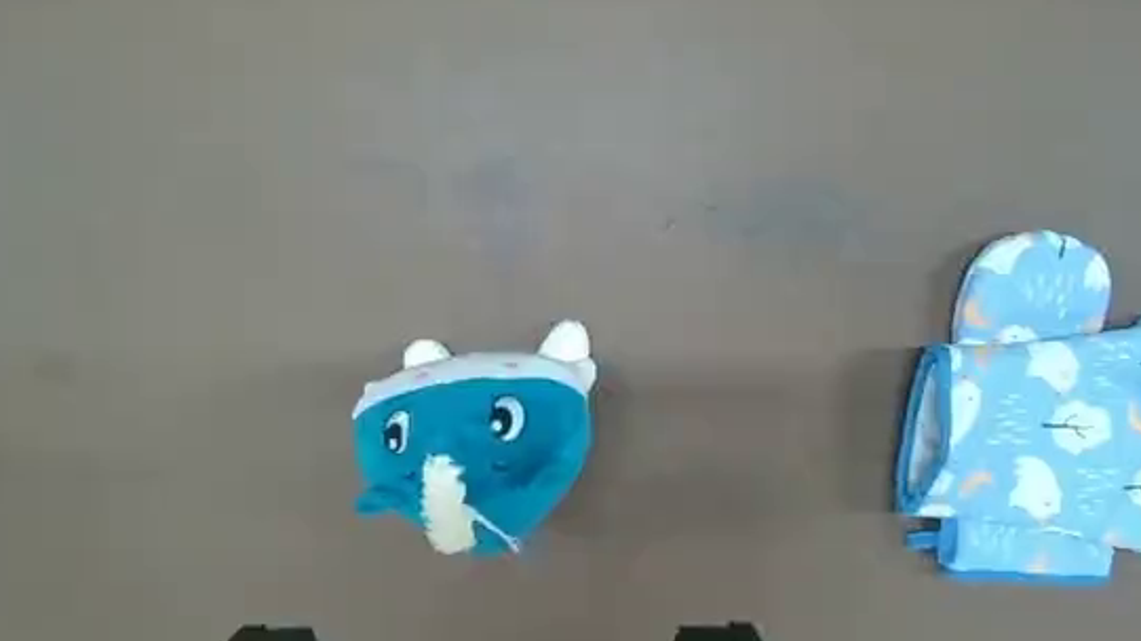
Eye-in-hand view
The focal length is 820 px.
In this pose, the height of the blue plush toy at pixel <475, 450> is 19.2 centimetres.
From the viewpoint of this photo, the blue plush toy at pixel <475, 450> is 43.3 centimetres away.
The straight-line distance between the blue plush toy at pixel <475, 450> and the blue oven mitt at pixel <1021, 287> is 41.1 centimetres.
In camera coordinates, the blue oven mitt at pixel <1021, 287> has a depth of 57.3 centimetres.
